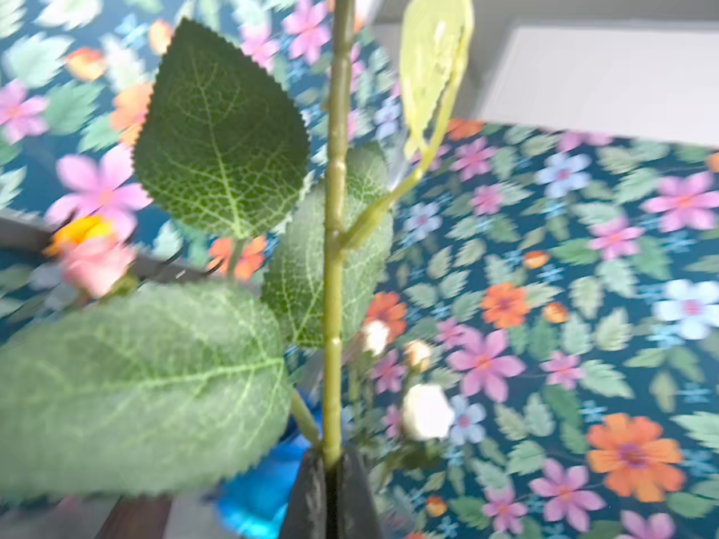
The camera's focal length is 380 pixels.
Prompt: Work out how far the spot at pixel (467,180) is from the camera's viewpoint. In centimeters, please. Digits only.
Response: 89.9

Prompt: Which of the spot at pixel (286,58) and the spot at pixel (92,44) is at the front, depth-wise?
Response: spot at pixel (92,44)

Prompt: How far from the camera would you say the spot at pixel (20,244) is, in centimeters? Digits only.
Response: 45.5

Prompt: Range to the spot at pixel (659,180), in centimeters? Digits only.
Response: 70.2

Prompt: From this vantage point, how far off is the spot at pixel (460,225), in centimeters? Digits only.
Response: 88.7

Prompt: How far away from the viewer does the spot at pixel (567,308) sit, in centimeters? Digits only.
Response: 74.1

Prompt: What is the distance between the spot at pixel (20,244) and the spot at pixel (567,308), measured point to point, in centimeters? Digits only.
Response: 86.7

